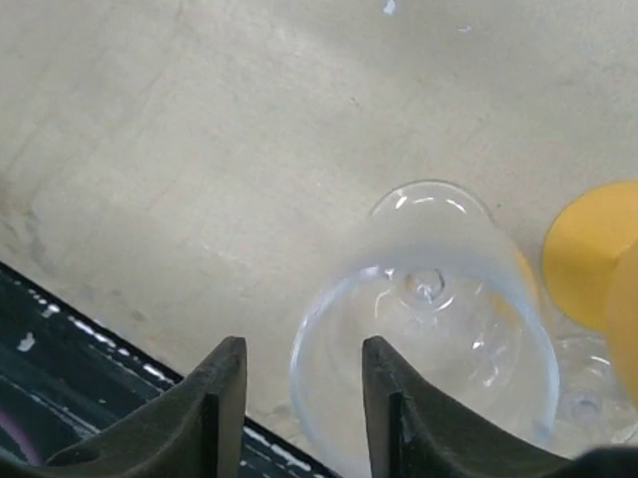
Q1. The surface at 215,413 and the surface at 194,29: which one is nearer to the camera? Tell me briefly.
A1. Going with the surface at 215,413.

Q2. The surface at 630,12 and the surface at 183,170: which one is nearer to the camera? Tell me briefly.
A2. Going with the surface at 630,12.

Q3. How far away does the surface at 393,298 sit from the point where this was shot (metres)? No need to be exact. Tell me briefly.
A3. 0.30 m from the camera.

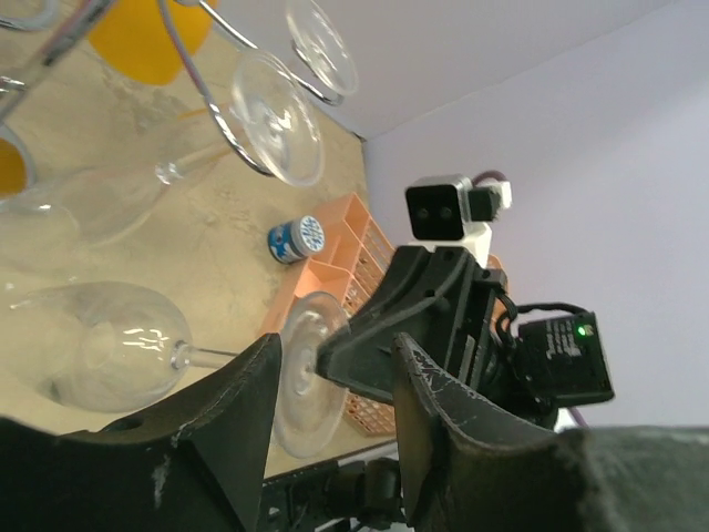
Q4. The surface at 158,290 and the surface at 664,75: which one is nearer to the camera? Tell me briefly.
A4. Going with the surface at 158,290.

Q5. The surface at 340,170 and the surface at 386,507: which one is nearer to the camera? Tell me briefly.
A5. Going with the surface at 386,507.

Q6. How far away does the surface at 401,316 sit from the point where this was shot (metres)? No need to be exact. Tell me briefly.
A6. 0.23 m from the camera.

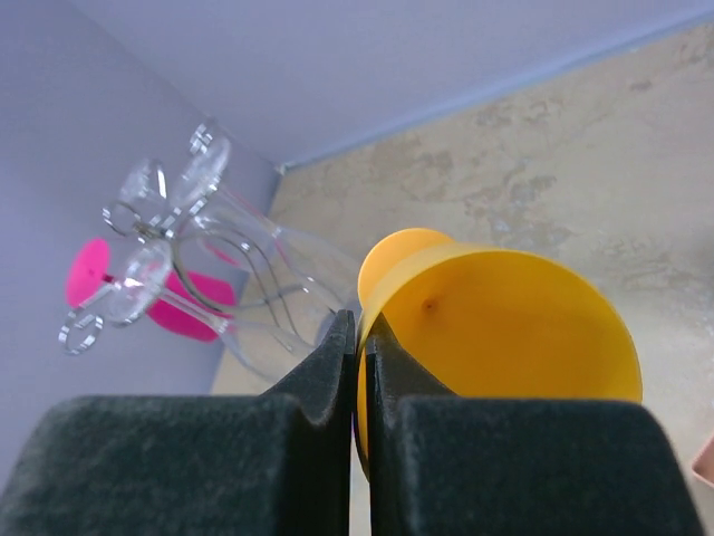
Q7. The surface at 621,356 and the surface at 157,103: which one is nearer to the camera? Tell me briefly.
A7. Going with the surface at 621,356.

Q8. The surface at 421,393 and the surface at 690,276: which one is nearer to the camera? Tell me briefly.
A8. Going with the surface at 421,393.

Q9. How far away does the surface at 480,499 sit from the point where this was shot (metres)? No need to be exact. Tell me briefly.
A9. 0.03 m from the camera.

